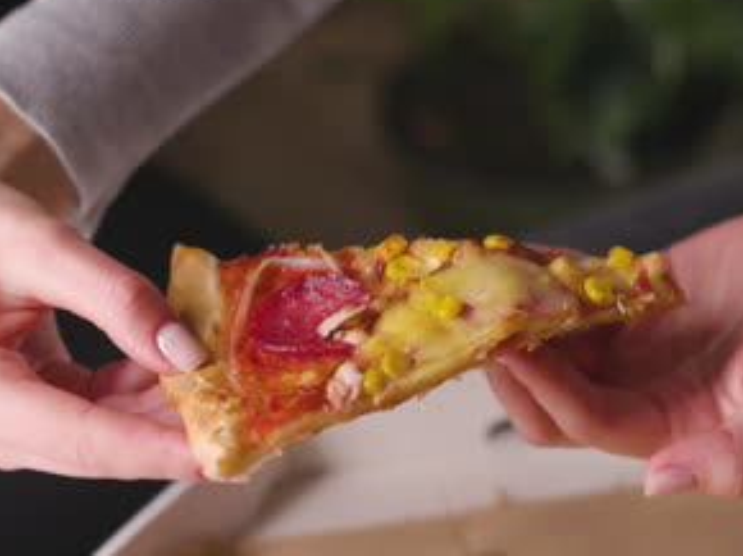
| depth reading for pixel column 739, row 457 | 0.50 metres |
| the pepperoni slice near column 306, row 316 camera depth | 0.52 metres |
| camera depth of the slice of pizza near column 372, row 329 | 0.51 metres |
| pixel column 380, row 262 depth | 0.53 metres |
| depth to pixel column 149, row 1 | 0.63 metres |
| lens-to-pixel column 349, row 285 distance | 0.52 metres |
